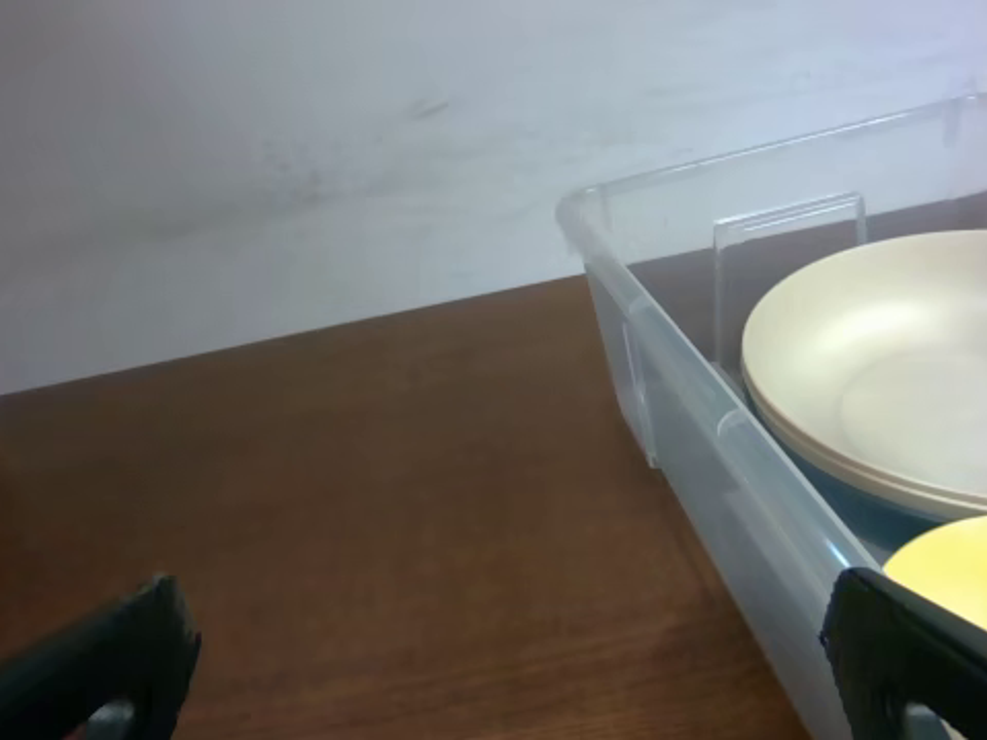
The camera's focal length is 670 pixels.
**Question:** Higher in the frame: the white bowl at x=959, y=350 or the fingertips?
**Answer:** The white bowl at x=959, y=350.

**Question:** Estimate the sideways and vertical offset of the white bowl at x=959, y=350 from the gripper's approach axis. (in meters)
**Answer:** Right: 0.236 m, down: 0.073 m.

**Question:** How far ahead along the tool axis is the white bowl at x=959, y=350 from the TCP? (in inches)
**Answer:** About 9.9 in.

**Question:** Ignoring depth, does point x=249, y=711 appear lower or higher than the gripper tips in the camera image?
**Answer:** Lower.

